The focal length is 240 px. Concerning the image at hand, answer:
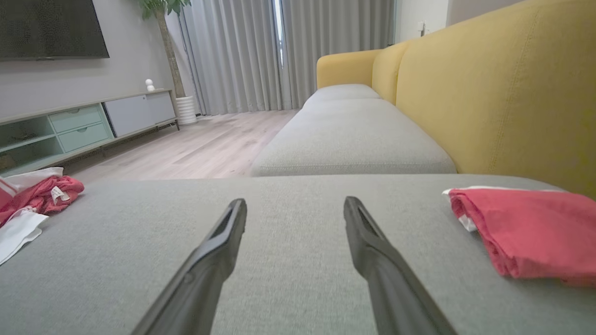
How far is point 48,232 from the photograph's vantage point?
351 mm

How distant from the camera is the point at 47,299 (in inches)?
9.12

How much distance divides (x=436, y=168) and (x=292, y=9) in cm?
347.5

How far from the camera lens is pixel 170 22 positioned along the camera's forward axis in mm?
3430

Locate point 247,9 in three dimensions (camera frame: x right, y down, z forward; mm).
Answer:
(-697, -2162, 3428)

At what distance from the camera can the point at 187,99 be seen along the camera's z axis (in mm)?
3251

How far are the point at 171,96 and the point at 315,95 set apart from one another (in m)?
1.815

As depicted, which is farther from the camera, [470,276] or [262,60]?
[262,60]

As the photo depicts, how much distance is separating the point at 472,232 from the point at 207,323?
1.033 ft

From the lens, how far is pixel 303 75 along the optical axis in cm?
361.3

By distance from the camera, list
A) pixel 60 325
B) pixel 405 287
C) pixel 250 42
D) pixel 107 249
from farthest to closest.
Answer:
1. pixel 250 42
2. pixel 107 249
3. pixel 60 325
4. pixel 405 287

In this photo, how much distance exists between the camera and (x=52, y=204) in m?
0.419

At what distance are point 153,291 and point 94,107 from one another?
2.413 m

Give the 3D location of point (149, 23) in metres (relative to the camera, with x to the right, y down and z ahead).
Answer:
(-1.849, -1.802, 3.055)

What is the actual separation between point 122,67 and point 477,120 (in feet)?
10.734

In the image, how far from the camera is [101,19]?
241.2 cm

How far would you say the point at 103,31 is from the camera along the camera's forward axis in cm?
243.3

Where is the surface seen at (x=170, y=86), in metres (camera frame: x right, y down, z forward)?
(-1.741, -1.112, 3.341)

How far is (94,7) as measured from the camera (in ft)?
7.643

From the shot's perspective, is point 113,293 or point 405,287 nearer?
point 405,287

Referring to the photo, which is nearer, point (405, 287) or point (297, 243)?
point (405, 287)

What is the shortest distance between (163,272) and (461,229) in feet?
1.134

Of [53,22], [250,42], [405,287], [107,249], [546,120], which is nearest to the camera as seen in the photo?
[405,287]
